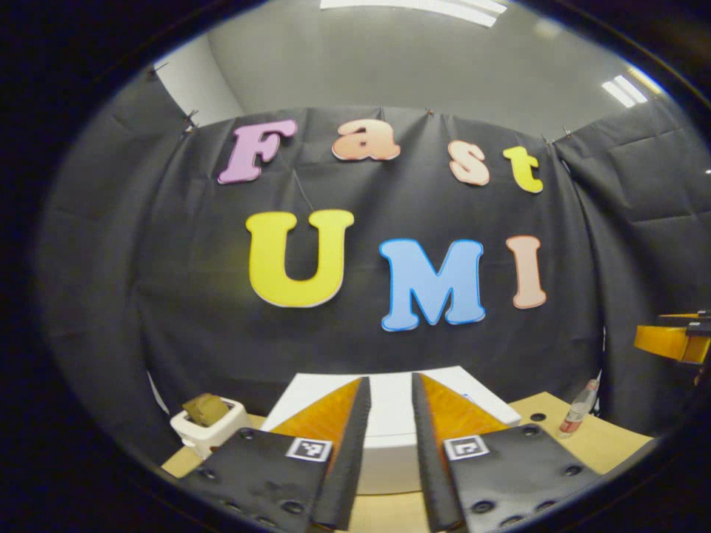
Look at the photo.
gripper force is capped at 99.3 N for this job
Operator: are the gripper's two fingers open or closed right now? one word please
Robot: open
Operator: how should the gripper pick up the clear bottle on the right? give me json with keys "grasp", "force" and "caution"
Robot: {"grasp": "close the fingers around the sides of the body", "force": "gentle", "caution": "keep it steady so it doesn't tip over"}
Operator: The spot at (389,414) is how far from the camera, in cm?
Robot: 32.7 cm
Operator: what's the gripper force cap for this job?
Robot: the gripper force is capped at 99.3 N.
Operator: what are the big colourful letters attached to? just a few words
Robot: the black curtain
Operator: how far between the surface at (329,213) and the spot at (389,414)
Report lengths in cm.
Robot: 61.2 cm
